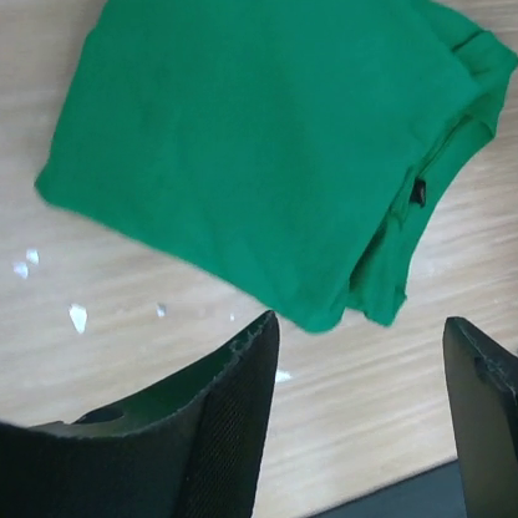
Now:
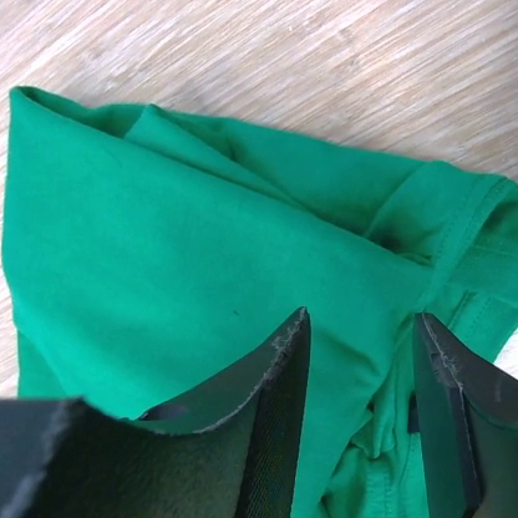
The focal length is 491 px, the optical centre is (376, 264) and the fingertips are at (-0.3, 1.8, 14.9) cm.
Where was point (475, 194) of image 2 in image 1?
[507, 61]
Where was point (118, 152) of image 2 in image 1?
out of view
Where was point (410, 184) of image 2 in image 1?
[474, 41]
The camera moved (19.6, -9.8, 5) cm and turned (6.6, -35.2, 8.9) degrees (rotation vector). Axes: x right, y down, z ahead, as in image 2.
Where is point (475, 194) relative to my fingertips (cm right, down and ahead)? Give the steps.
Same point in image 1: (507, 61)
Lens distortion: small
Without the rotation = (507, 61) rotated by (-6.6, 35.2, -8.9) degrees = (885, -2)
Parallax in x = 885 - 475 = 410 px
Pixels from centre = 885 - 376 = 509 px
Depth = (focal length * move right - pixels from centre * move ahead) / parallax = (491 * 19.6 - 509 * 5) / 410 = (9623.6 - 2545) / 410 = 7078.6 / 410 = 17.3 cm
Right of the camera = (x - centre x) * depth / focal length = (475 - 376) * 17.3 / 491 = 3.5 cm
Down from the camera = (y - centre y) * depth / focal length = (194 - 264) * 17.3 / 491 = -2.5 cm
From the fingertips = (right, down, depth) - fingertips = (3.5, -2.5, 17.3) - (-0.3, 1.8, 14.9) = (3.8, -4.3, 2.4) cm
Between the fingers? no
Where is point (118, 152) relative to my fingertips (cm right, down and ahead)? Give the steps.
Same point in image 1: out of view, so can't triangulate
Estimated depth: about 18.5 cm
Right of the camera = (x - centre x) * depth / focal length = (118 - 376) * 18.5 / 491 = -9.7 cm
Down from the camera = (y - centre y) * depth / focal length = (152 - 264) * 18.5 / 491 = -4.2 cm
From the fingertips = (right, down, depth) - fingertips = (-9.7, -4.2, 18.5) - (-0.3, 1.8, 14.9) = (-9.4, -6.0, 3.6) cm
Between the fingers? no
